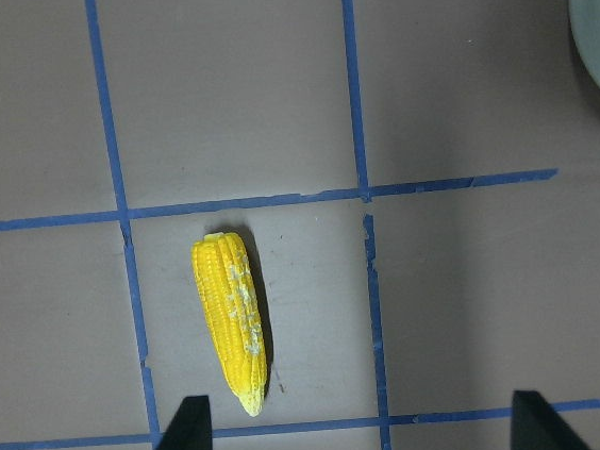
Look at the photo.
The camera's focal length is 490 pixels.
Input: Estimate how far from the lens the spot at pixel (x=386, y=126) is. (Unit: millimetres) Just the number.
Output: 462
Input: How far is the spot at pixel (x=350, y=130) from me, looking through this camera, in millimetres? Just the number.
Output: 465
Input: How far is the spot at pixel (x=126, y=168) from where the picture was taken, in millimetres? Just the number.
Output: 486
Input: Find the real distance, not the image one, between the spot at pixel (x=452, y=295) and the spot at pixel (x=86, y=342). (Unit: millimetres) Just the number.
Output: 378
